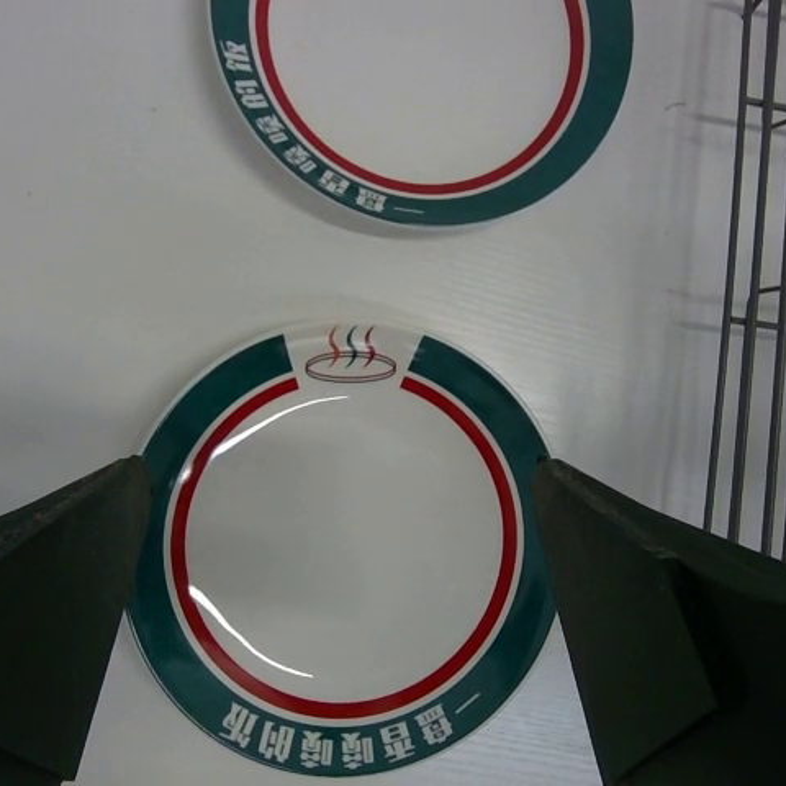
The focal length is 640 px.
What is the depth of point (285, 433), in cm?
29.2
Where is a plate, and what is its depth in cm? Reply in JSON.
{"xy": [428, 113], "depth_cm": 30.5}
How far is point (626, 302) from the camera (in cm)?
31.8
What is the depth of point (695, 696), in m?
0.08
